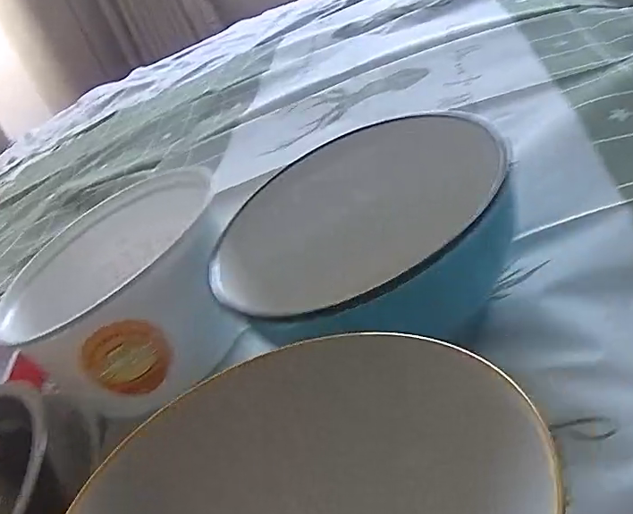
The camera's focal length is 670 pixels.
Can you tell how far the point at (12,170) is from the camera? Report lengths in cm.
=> 125.1 cm
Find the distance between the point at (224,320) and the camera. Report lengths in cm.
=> 35.2 cm
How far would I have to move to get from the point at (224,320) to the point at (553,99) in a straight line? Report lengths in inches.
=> 10.7 in
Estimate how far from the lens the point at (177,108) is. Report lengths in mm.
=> 913 mm
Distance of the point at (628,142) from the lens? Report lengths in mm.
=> 355 mm
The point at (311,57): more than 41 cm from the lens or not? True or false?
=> true
